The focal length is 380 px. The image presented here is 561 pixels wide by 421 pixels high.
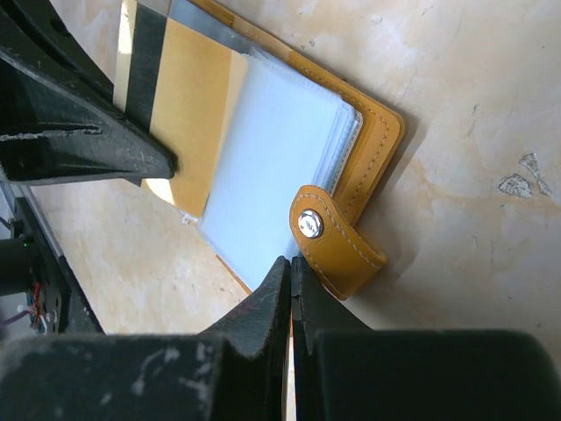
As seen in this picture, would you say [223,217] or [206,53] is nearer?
[206,53]

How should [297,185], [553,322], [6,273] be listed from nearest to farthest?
[553,322] < [297,185] < [6,273]

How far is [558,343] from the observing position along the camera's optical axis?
0.092 m

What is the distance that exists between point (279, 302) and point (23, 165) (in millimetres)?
159

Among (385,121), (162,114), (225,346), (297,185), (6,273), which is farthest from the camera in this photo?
(6,273)

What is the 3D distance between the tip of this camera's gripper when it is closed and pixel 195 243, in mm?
86

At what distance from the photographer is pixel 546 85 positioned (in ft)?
0.297

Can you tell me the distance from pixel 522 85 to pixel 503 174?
0.076 feet

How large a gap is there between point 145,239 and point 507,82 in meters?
0.230

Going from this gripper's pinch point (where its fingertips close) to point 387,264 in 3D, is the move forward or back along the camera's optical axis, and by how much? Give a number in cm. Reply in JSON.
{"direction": "back", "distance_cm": 2.1}

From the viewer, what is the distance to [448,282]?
0.113 metres

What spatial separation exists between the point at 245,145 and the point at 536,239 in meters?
0.109

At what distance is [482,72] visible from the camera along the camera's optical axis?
0.101 m

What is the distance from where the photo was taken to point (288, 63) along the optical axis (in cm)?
14.8

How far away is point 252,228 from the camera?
163 millimetres

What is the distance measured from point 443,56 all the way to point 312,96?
0.142 ft

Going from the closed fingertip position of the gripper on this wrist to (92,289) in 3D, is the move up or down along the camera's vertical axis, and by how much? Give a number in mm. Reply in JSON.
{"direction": "down", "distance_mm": 50}

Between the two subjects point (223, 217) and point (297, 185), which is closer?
point (297, 185)

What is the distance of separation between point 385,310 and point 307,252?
0.034 metres

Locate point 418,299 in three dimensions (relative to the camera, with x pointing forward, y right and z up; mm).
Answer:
(120, 45, -29)

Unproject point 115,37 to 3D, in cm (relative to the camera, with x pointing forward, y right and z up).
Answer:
(27.2, -11.5, 12.1)

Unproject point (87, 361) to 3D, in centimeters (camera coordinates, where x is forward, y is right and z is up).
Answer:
(3.3, -1.6, -1.3)

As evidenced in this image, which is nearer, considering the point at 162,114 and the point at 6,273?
the point at 162,114

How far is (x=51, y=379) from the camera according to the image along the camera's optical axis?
3.2 centimetres

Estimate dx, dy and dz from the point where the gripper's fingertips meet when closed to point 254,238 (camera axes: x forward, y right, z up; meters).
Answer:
(0.015, -0.016, 0.010)

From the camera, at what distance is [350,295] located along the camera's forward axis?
13.3 cm

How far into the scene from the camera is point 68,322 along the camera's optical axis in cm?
40.0
